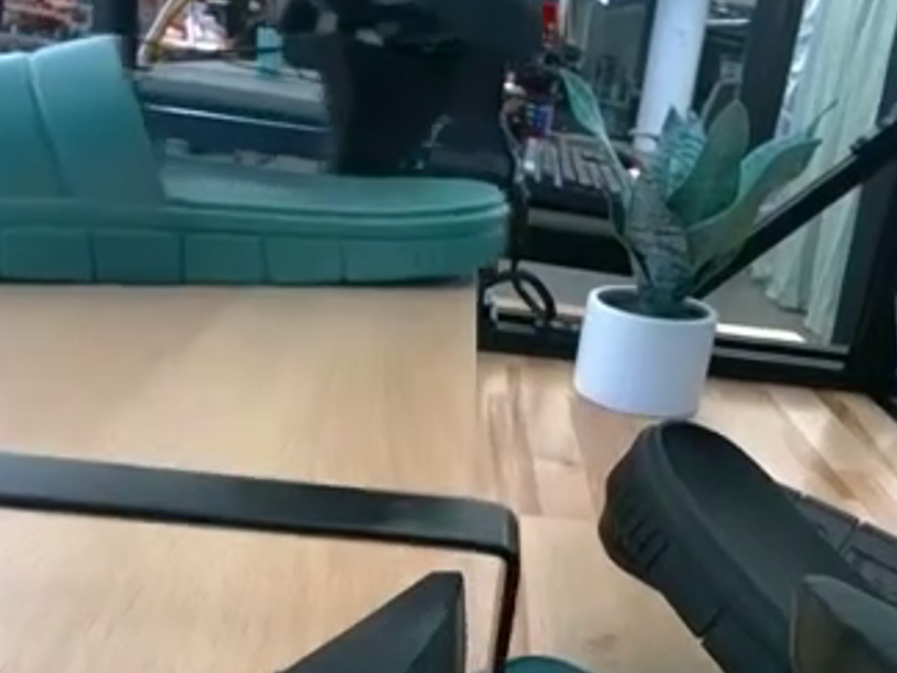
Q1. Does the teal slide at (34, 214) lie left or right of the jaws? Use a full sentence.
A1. Measured against the claw, the teal slide at (34, 214) lies left.

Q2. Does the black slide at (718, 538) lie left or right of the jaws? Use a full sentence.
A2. Measured against the claw, the black slide at (718, 538) lies right.

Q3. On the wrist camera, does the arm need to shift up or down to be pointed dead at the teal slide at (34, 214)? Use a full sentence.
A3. In the wrist camera frame, the gripper points at the teal slide at (34, 214) by going up.

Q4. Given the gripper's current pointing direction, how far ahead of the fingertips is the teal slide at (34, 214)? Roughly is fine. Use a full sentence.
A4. The axial distance from the jaws to the teal slide at (34, 214) is 183 mm.

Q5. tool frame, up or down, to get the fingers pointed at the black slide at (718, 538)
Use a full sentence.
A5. In the gripper frame, pointing straight at the black slide at (718, 538) requires the gripper to move down.

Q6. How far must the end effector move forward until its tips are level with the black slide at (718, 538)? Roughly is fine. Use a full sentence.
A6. The gripper's remaining advance to be level with the black slide at (718, 538) is 134 mm.

